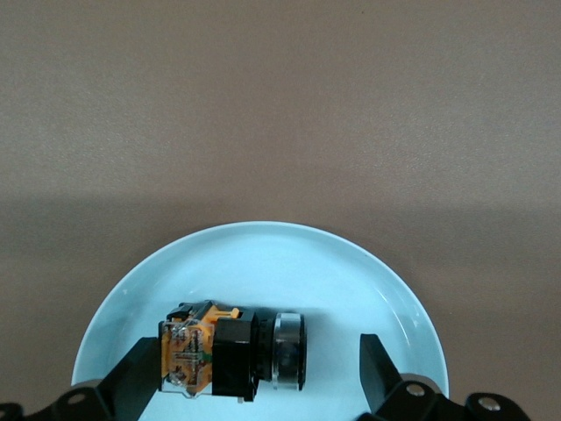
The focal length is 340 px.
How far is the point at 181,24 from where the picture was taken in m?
0.168

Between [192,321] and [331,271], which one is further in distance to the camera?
[331,271]

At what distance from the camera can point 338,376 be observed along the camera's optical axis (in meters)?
0.180

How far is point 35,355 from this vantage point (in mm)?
178

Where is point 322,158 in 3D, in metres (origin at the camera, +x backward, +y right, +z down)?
(-0.175, 0.020, -0.029)

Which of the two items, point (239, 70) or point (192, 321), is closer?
point (192, 321)

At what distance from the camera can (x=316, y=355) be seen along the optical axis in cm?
17.9

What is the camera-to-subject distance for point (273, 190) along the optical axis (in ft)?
0.575

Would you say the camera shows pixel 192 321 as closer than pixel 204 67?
Yes

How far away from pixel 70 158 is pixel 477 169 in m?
0.210

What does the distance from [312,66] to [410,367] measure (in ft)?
0.535

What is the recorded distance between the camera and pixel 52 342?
0.584 feet

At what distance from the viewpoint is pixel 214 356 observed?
14.4 cm

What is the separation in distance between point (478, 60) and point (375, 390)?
0.166 metres

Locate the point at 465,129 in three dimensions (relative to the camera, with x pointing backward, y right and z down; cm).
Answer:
(-17.5, 9.5, -4.4)

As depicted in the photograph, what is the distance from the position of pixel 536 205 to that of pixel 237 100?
166 millimetres

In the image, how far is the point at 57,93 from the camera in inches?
6.66

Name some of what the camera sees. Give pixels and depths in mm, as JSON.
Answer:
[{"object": "orange switch", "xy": [229, 351], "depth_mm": 144}, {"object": "light blue plate", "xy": [262, 254], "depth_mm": 172}]
